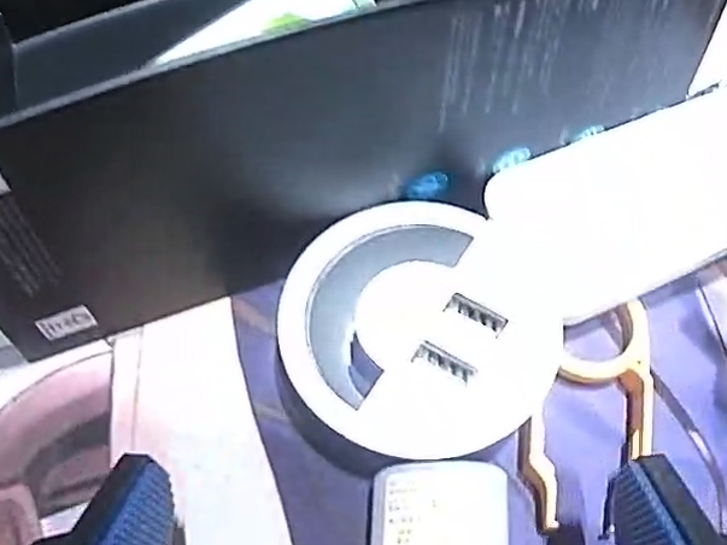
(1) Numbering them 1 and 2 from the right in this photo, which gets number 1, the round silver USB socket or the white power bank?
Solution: The white power bank.
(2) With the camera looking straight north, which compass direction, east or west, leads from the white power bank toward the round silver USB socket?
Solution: West.
